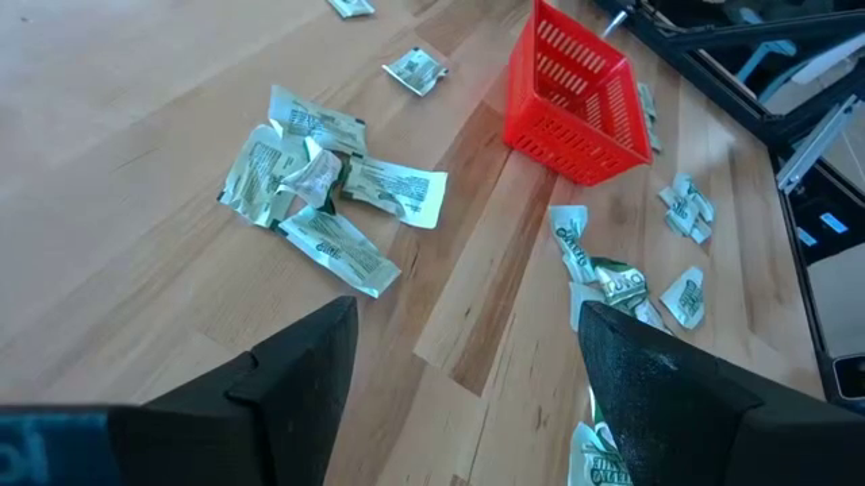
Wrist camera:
**Seen in this image, does the red basket @ column 575, row 126 lie left or right of the gripper?
(A) right
(B) left**
(A)

**how far and which way, in camera directions (left/right, up/down, forward/back), is the red basket @ column 575, row 126 from the packet @ column 322, row 234?
(A) right by 16 centimeters / down by 8 centimeters / forward by 9 centimeters
(B) left by 16 centimeters / up by 8 centimeters / forward by 9 centimeters
(C) left by 16 centimeters / down by 8 centimeters / forward by 9 centimeters
(D) right by 16 centimeters / up by 8 centimeters / forward by 9 centimeters**
(D)

